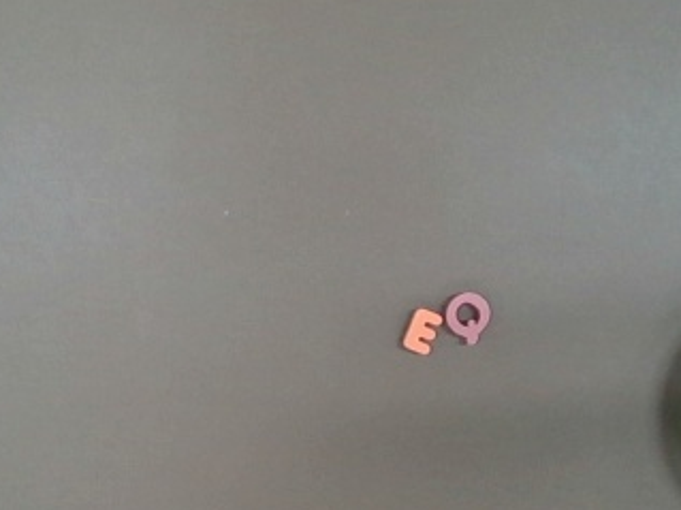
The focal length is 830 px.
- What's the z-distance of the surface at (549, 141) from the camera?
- 64.0 cm
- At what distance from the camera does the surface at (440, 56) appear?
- 63.0 cm
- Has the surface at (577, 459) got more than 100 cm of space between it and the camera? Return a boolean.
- False
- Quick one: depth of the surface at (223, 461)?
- 61.5 cm
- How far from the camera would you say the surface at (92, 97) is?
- 60.0 cm
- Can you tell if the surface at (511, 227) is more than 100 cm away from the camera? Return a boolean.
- False
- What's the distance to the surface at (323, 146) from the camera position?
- 62.1 cm
